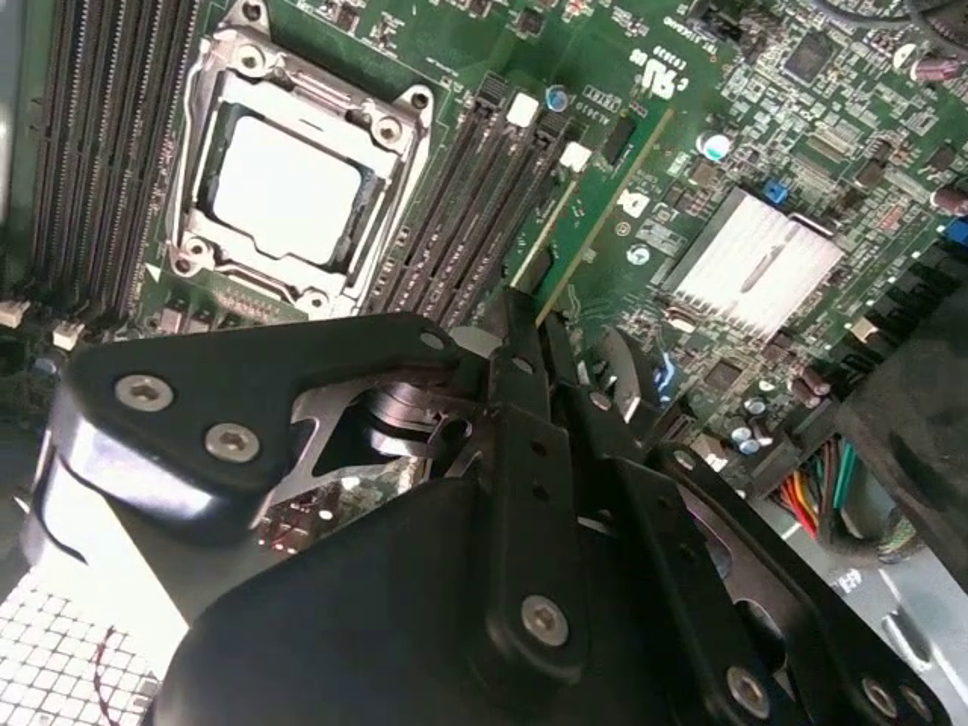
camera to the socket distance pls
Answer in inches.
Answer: 8.0
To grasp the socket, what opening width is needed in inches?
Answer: 3.0
